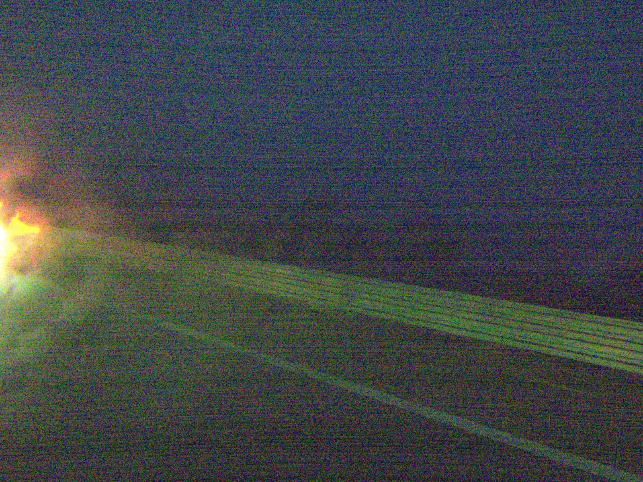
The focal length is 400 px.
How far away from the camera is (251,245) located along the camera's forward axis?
182 ft

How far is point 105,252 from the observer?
1378 cm

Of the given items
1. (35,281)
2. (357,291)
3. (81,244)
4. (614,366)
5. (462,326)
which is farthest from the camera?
(81,244)

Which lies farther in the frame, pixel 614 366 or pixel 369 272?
pixel 369 272

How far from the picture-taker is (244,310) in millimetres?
9468

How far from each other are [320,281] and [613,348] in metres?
5.45

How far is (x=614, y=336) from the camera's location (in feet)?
19.7

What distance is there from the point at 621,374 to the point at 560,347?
1503 millimetres

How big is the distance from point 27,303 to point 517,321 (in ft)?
27.8

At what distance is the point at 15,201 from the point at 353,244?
5556 cm

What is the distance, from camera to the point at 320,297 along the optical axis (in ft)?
29.3

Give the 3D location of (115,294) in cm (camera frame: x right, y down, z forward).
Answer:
(-469, 118, 908)

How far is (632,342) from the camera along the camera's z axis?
5835 millimetres

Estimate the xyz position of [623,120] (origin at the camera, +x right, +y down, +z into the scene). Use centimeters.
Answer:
(114, -44, 149)

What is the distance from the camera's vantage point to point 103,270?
1343 cm

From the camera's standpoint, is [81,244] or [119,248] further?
[81,244]

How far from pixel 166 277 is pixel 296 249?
38187 millimetres

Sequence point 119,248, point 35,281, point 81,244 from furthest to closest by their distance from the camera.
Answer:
1. point 81,244
2. point 119,248
3. point 35,281

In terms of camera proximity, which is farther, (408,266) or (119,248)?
(119,248)

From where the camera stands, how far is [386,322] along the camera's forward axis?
913 centimetres

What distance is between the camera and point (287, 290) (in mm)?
9462

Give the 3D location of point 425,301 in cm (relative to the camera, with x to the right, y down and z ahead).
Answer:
(203, 114, 765)

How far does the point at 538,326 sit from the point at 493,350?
0.94 meters
